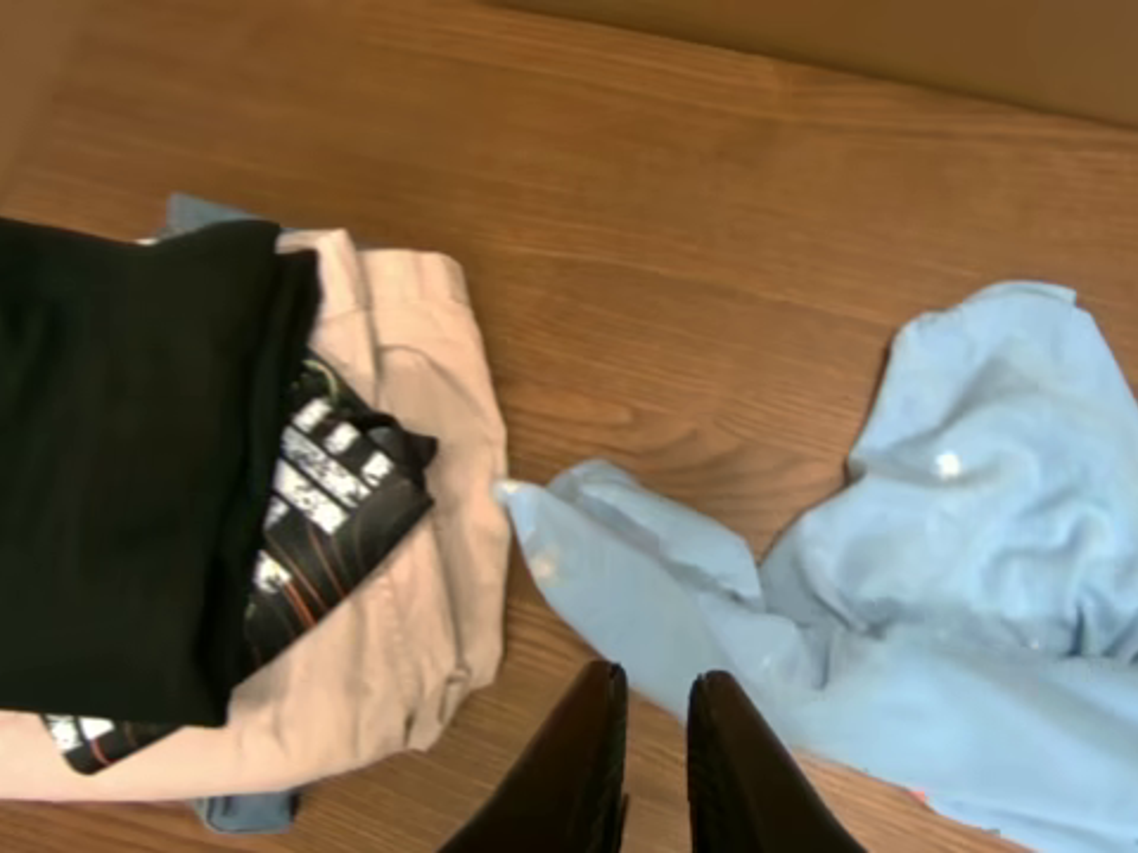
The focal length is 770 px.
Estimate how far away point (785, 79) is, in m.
0.50
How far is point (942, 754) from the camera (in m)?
0.37
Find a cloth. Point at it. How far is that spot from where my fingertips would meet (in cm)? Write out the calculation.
Where the fingertips would meet: at (653, 701), depth ≈ 9.5 cm
Cloth: at (98, 415), depth ≈ 33.3 cm
Forward = object depth - fingertip depth = 33.3 - 9.5 = 23.8 cm
Right of the fingertips ≈ -24.5 cm
Down from the fingertips ≈ -4.0 cm
Total distance = √(forward² + right² + down²) = √(23.8² + (-24.5)² + (-4.0)²) = 34.4 cm
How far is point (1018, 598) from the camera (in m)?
0.41
